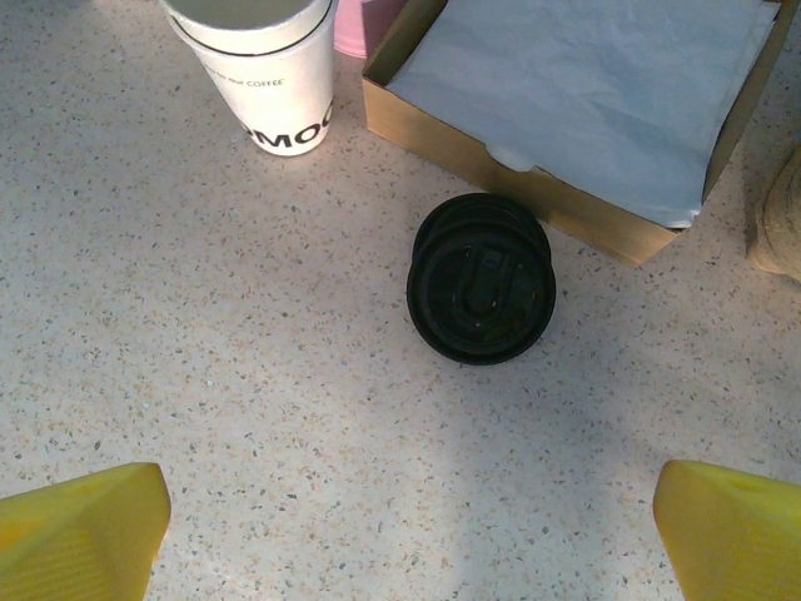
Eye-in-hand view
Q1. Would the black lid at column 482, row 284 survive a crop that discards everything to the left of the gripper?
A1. yes

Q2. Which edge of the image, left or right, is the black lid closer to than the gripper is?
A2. right

